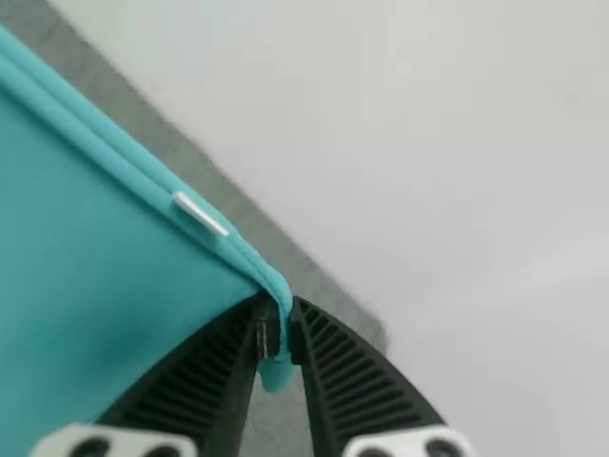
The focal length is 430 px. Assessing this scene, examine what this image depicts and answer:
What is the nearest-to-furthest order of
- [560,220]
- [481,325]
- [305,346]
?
[305,346], [560,220], [481,325]

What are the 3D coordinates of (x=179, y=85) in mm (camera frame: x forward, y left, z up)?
(442, 138, 148)

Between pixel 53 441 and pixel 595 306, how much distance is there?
0.551m

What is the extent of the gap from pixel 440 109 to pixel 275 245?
0.790 feet

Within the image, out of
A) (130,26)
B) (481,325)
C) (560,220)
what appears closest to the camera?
(130,26)

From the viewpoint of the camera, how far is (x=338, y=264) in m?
0.587

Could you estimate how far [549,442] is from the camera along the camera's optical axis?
0.438 meters

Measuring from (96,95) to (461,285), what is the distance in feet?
1.580

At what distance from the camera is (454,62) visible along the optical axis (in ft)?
1.262

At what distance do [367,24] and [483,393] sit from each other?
425 millimetres

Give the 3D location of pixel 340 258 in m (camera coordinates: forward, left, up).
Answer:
(0.579, -0.035, -0.040)

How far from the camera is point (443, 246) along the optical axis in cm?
53.9

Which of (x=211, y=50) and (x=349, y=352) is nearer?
(x=349, y=352)

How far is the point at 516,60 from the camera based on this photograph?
1.236 feet

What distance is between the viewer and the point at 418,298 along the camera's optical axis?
0.612 metres

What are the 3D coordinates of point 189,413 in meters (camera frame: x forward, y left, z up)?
(0.081, 0.023, -0.035)

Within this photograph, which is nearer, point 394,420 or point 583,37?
point 394,420

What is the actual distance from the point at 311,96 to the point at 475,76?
0.153 meters

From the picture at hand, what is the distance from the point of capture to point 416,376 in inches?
22.78

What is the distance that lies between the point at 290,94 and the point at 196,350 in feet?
1.198

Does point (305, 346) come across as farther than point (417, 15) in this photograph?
No

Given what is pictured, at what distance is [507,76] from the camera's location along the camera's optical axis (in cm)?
38.7

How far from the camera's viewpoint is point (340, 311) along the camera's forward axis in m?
0.580
